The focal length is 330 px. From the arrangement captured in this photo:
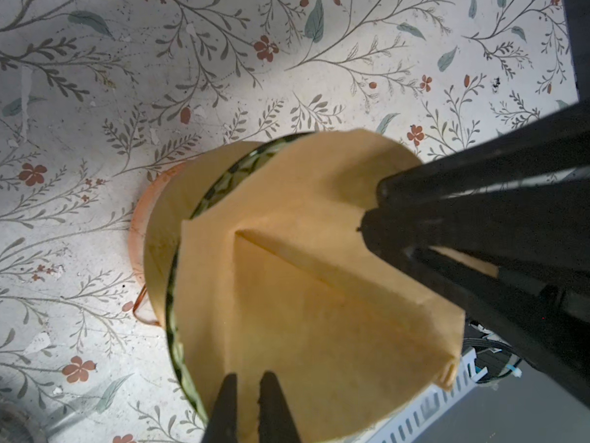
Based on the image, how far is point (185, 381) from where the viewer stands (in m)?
0.084

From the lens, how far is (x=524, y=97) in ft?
1.300

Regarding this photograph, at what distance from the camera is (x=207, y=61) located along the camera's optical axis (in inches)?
8.88

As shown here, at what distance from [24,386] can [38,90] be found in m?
0.175

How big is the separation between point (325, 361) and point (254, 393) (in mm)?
27

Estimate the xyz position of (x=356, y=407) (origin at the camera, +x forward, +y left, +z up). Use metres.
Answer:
(0.111, -0.018, -0.055)

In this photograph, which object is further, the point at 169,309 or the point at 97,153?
the point at 97,153

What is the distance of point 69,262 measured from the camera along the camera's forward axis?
0.197 m

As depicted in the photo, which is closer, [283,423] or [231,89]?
[283,423]

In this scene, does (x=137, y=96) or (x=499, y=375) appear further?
(x=499, y=375)

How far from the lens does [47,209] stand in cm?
18.7

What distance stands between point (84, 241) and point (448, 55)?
355 millimetres

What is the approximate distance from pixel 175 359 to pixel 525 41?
0.464 meters

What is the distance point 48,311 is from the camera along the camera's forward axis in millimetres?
194

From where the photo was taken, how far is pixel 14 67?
0.558ft

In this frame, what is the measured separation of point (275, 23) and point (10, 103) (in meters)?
0.188

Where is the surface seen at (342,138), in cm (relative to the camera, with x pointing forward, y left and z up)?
(10.0, -1.3, 2.3)

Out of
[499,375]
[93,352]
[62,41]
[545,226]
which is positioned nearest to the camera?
[545,226]

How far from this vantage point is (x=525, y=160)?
9.0cm

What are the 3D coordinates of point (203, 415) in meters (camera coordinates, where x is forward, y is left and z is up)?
(0.086, 0.024, -0.047)

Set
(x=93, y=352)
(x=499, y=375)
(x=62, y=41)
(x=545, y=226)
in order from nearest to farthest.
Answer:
1. (x=545, y=226)
2. (x=62, y=41)
3. (x=93, y=352)
4. (x=499, y=375)

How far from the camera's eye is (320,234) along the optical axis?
13.8cm

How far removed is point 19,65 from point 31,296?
0.436 feet
